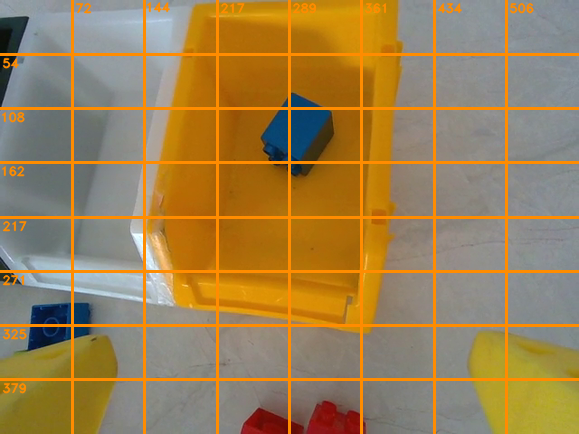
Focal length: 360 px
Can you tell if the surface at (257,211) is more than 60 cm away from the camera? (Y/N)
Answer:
N.
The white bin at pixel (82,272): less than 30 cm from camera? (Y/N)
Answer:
Y.
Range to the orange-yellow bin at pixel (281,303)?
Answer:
The distance between the lens and the orange-yellow bin at pixel (281,303) is 20.5 cm.
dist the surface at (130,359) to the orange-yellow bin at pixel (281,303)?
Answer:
The vector from the surface at (130,359) to the orange-yellow bin at pixel (281,303) has a length of 13.1 cm.
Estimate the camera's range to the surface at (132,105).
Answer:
The surface at (132,105) is at a depth of 30.1 cm.
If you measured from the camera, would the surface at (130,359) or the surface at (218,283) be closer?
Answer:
Weighing the surface at (130,359) against the surface at (218,283) for camera distance, the nearer is the surface at (218,283).
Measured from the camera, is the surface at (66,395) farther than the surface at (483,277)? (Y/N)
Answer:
N.
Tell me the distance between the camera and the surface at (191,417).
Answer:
The surface at (191,417) sits 23.7 cm from the camera.
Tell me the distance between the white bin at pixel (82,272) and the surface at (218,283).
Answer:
Measured point to point, the white bin at pixel (82,272) and the surface at (218,283) are 9.5 cm apart.
